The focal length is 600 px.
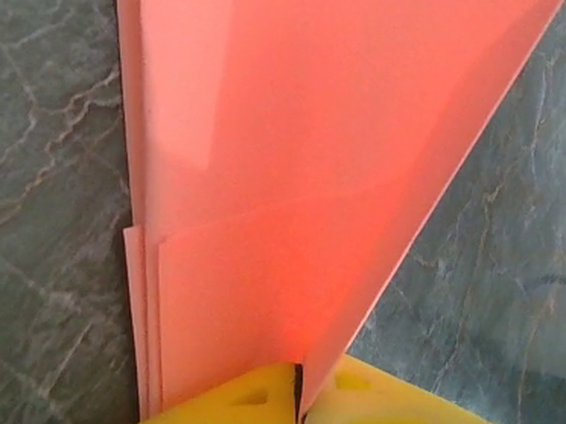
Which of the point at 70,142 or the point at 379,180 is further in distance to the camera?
the point at 379,180

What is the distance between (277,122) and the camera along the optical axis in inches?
3.99

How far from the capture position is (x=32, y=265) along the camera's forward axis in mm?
70

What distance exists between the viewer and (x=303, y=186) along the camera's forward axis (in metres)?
0.107

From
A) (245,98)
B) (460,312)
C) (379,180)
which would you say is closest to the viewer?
(245,98)

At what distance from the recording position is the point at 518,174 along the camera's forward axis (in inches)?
7.87

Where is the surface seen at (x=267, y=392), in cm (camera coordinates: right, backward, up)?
(-0.2, -8.0, -2.4)

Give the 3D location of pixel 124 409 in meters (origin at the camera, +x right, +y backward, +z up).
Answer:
(-0.021, -0.081, -0.026)

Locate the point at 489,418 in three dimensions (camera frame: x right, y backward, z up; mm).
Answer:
(64, -186, -63)

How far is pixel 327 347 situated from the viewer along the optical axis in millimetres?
93

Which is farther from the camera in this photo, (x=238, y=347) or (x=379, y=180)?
(x=379, y=180)

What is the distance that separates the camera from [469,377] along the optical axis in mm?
172

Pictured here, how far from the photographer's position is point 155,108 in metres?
0.081

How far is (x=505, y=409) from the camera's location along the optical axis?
0.198 meters

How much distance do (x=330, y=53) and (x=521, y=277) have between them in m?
0.130

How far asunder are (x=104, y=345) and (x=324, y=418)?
0.029 m

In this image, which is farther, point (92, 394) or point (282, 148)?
point (282, 148)

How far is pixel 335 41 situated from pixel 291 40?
0.041ft

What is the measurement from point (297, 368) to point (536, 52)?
173 millimetres

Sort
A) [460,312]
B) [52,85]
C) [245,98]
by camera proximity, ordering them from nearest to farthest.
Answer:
1. [52,85]
2. [245,98]
3. [460,312]

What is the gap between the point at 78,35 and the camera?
0.072 metres

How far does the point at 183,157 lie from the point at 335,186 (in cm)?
3.6
